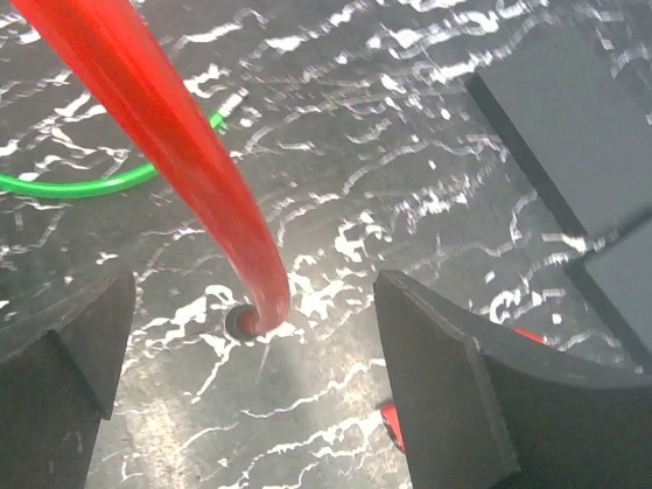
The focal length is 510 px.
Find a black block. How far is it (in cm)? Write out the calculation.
Pixel: (601, 168)
Opposite edges: (519, 46), (637, 220)
Apparent span = √((637 - 519)² + (220 - 46)²) = 210 px
Actual span ≈ 16.9 cm
Depth = focal length × actual span / apparent span = 510 × 16.9 / 210 = 41.0 cm
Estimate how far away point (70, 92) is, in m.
0.45
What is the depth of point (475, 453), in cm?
8.3
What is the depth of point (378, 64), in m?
0.45
